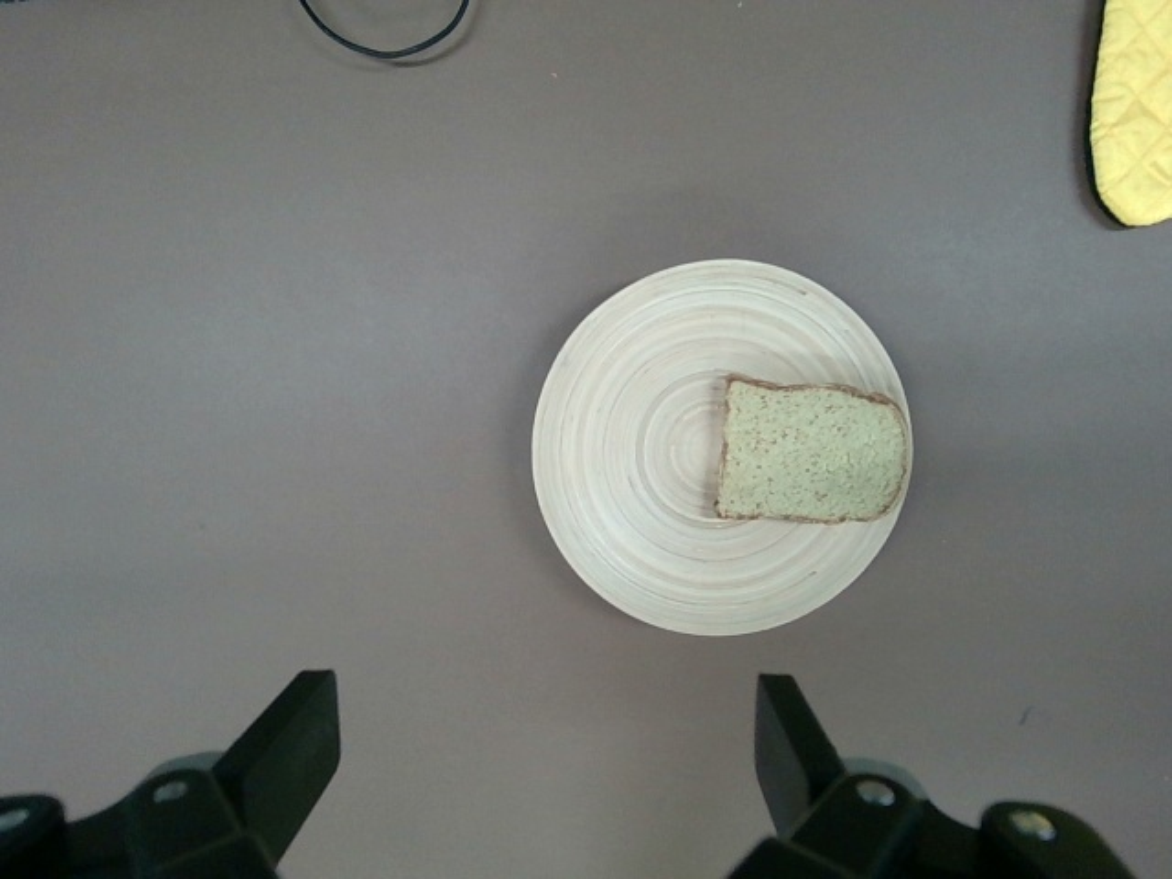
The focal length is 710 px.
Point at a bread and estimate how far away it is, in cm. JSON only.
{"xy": [815, 453], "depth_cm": 56.3}
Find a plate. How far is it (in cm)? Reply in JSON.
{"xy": [629, 425], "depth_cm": 59.1}
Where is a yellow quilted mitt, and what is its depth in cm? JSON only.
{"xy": [1132, 74], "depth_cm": 54.8}
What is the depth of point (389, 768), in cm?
65.0
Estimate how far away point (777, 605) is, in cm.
59.2
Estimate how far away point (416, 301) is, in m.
0.595
